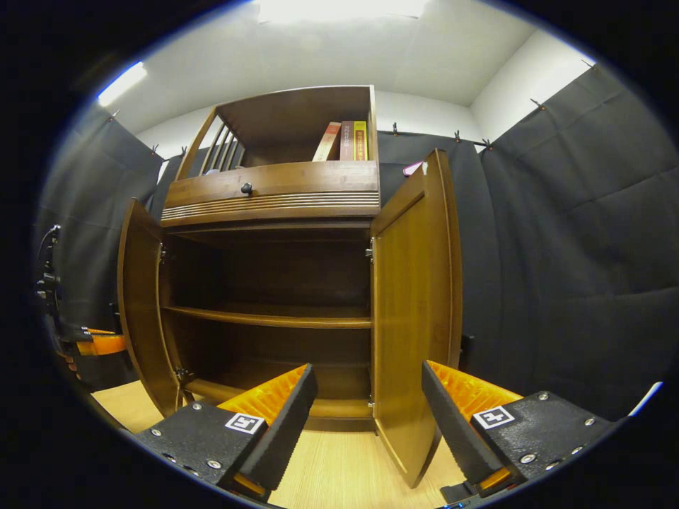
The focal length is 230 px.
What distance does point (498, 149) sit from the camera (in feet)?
2.938

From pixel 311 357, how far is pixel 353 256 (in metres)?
0.478

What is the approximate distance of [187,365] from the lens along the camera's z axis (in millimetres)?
503

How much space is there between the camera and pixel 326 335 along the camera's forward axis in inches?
32.10

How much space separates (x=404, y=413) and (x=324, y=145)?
801mm

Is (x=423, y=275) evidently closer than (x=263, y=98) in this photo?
Yes

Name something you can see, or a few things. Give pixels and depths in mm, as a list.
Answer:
- dark knob [246, 188]: 452 mm
- wooden shoe cabinet [273, 194]: 466 mm
- bare shelf [266, 318]: 464 mm

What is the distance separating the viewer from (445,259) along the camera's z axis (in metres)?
0.162

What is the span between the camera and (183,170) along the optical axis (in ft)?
1.691

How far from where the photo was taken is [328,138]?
67.1cm

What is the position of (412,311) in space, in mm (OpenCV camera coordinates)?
(80, 72, 233)

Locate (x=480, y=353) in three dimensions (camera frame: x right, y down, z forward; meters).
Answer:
(0.658, 0.534, 0.825)

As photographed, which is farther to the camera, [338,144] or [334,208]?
[338,144]

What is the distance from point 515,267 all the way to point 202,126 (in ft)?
4.641

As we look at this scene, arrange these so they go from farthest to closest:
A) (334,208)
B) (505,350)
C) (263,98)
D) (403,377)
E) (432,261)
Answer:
(505,350) → (263,98) → (334,208) → (403,377) → (432,261)

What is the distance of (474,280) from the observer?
0.900 metres

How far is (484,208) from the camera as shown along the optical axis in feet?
3.118

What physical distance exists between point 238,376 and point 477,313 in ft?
3.380
